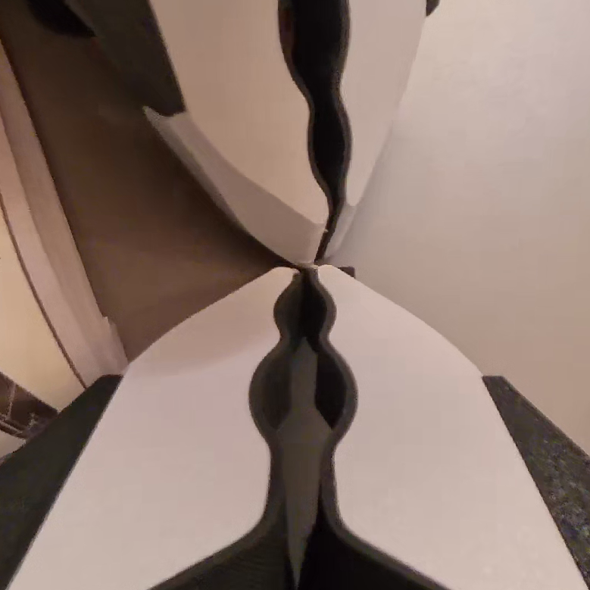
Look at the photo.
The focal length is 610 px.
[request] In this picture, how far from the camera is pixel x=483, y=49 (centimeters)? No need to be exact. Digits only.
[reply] 16
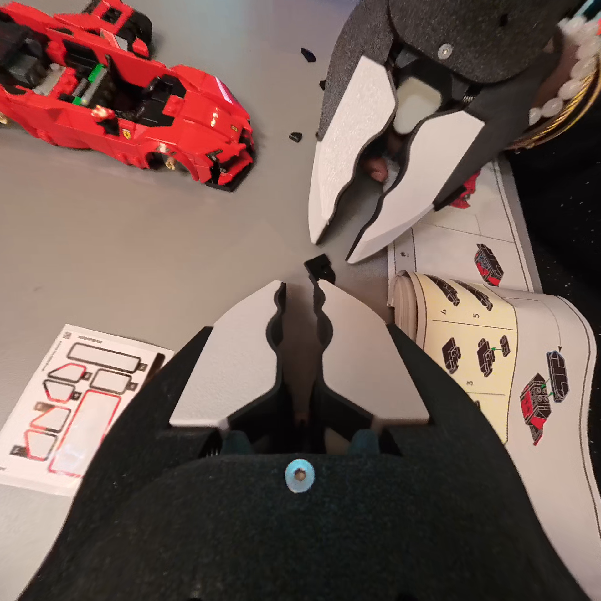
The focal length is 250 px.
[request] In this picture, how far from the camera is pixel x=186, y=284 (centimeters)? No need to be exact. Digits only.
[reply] 14
